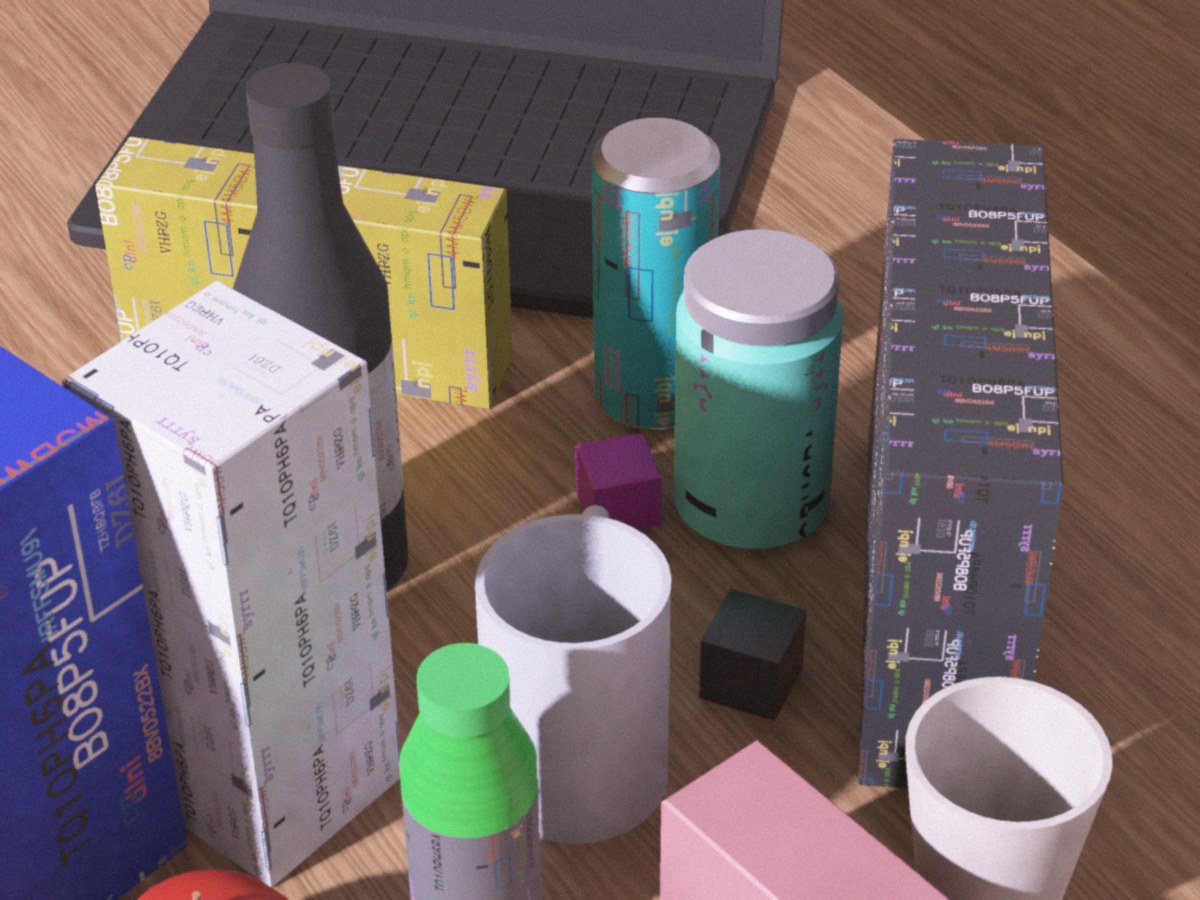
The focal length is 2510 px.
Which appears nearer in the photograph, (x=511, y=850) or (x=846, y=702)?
(x=511, y=850)

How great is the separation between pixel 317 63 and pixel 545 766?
53.5cm

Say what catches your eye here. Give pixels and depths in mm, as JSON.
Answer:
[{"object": "bottle", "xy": [470, 784], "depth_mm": 816}, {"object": "cube", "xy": [752, 654], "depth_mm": 956}]

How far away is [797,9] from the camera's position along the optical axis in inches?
102.61

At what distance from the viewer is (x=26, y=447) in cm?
78.1

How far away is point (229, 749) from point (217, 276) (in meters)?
0.30

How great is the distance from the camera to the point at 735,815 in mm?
847

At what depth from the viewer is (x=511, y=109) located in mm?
1278

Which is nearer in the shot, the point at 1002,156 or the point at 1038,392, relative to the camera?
the point at 1038,392

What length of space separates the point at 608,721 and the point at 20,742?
0.20m

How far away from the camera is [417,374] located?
43.85 inches

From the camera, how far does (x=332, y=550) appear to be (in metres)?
0.85

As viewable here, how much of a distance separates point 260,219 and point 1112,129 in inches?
64.90

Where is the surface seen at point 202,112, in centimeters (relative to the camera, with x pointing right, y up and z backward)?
(-20.3, 17.2, -127.8)

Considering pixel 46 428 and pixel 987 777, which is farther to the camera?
pixel 987 777

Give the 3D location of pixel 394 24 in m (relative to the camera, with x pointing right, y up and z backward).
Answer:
(-0.109, 0.227, -1.335)

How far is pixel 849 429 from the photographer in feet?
3.63

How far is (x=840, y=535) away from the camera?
1.05 m
